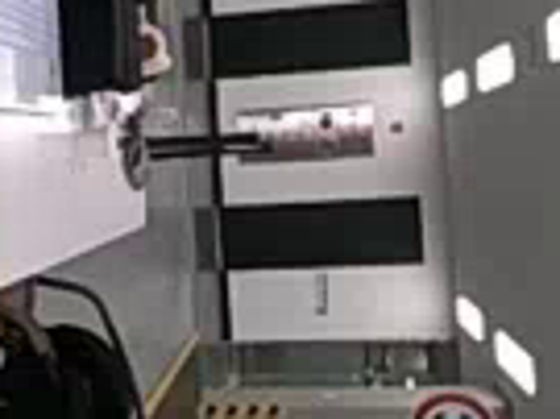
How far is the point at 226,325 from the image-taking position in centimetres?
757.9

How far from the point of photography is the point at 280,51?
7364 millimetres

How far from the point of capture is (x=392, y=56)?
7454mm

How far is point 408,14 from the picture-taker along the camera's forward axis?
24.468ft

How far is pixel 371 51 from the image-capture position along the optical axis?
24.412 ft

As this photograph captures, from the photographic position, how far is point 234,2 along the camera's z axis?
7253mm

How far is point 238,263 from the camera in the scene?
761.7 centimetres

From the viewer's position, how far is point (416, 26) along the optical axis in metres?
7.476

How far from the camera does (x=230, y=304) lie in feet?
24.849
